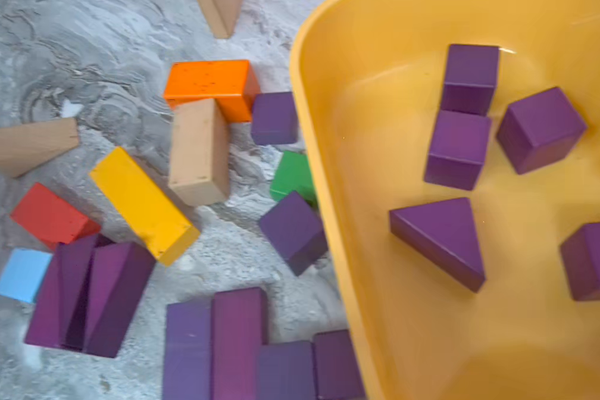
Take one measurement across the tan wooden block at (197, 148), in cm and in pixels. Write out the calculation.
Physical size ≈ 6.5 cm
Edge pixels: (196, 101), (199, 205)
Size in the image = √((199 − 196)² + (205 − 101)²) = 104 px
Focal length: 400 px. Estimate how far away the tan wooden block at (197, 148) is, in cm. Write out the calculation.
Distance from the camera = focal length × physical size / size in the image = 400 × 6.5 / 104 = 25.0 cm
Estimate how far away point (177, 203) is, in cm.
28.0
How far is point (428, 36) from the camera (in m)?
0.26
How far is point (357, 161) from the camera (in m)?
0.26
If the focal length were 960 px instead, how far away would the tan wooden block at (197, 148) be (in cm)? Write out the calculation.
Distance from the camera = focal length × physical size / size in the image = 960 × 6.5 / 104 = 60.0 cm
